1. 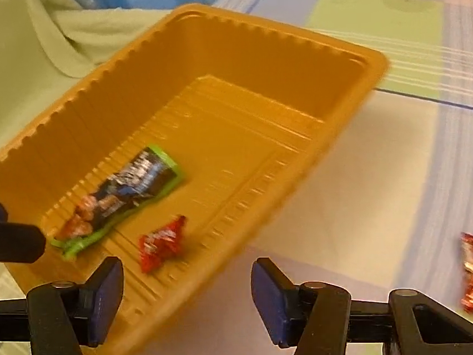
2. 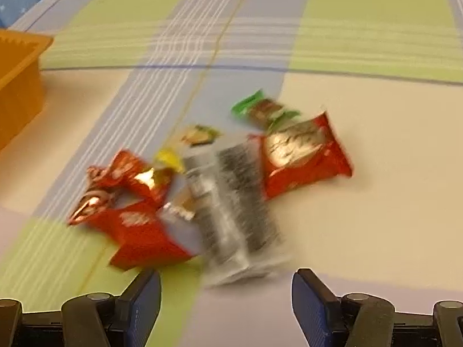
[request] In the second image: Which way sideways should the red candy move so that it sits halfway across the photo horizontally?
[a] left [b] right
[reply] a
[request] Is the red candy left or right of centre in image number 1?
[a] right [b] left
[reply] b
